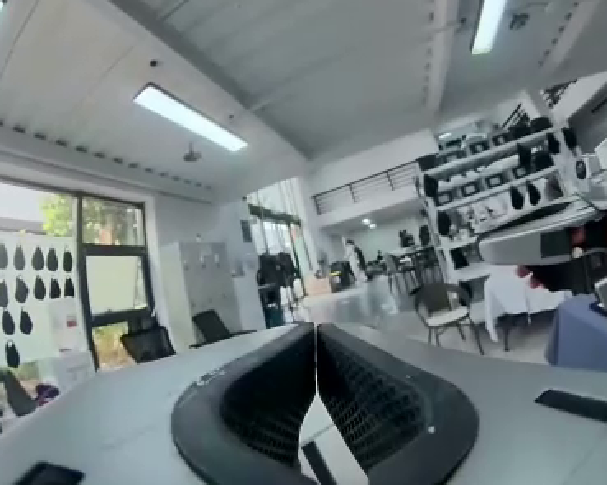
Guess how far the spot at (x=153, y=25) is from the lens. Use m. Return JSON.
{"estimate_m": 1.06}

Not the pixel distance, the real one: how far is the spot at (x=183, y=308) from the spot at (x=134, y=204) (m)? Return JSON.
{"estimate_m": 1.70}

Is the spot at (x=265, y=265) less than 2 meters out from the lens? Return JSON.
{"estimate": false}

